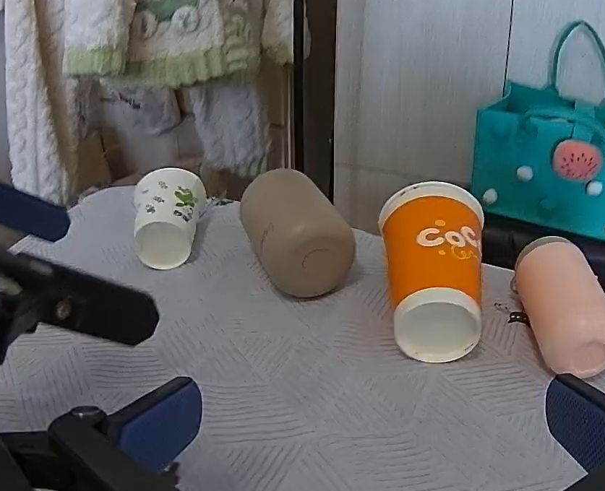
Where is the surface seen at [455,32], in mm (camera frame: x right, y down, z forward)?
(285, -416, 951)

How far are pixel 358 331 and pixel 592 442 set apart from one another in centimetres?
30.0

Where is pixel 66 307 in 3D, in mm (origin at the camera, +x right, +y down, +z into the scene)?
(-61, 15, 128)

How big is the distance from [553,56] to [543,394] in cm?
78.4

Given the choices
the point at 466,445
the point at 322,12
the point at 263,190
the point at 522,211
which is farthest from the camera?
the point at 322,12

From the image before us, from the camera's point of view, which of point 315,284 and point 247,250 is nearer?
point 315,284

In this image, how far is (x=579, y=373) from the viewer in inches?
12.77

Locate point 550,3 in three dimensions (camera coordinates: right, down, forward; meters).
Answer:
(0.446, -0.458, 0.849)

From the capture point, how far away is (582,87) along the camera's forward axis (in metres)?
0.885

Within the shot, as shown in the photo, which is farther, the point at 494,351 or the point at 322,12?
the point at 322,12

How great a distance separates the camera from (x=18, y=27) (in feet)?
2.884

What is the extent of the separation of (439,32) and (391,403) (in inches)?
33.22

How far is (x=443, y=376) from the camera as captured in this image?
347 millimetres

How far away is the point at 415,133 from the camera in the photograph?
1080 millimetres

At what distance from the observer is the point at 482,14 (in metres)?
0.913

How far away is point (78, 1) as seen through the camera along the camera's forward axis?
2.405 ft

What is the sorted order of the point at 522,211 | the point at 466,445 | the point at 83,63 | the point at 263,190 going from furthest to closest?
the point at 522,211 > the point at 83,63 > the point at 263,190 > the point at 466,445

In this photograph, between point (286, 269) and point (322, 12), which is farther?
point (322, 12)

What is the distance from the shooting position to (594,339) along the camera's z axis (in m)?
0.309

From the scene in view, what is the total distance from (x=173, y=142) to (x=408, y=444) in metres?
1.374

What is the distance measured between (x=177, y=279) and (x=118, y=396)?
5.65 inches

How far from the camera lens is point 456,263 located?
1.177ft

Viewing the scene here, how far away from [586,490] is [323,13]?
4.169 ft
